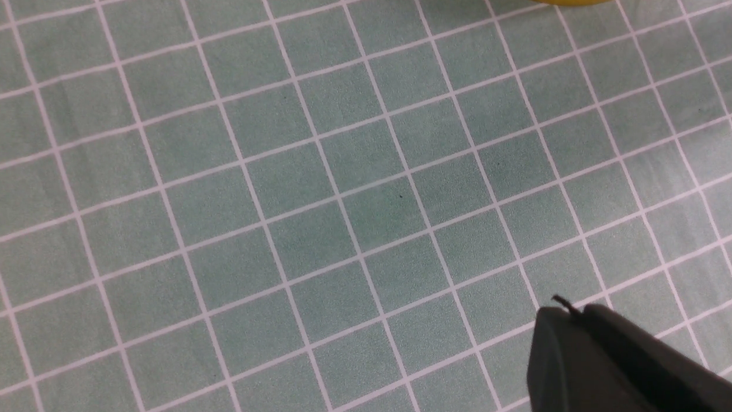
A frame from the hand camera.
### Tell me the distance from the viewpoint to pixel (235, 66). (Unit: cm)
34cm.

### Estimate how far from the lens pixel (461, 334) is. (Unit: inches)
13in.

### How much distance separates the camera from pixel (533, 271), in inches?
14in.

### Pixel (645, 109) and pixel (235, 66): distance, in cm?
29cm.

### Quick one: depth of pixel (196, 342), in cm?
31cm.

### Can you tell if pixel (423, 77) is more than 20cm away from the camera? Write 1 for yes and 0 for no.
1

